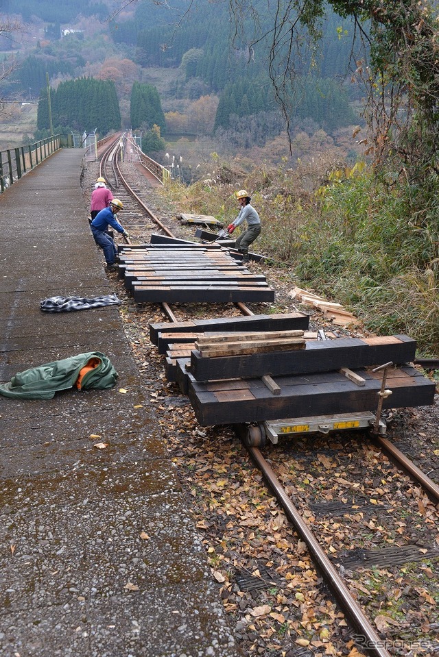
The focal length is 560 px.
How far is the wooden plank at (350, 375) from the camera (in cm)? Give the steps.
Endpoints: (340, 369), (365, 384)
Physical size ≈ 28.7 cm
Size in pixels = √((365 − 340)² + (384 − 369)²) = 29 px
Distance = focal length × physical size / size in pixels = 560 × 28.7 / 29 = 554.2 cm
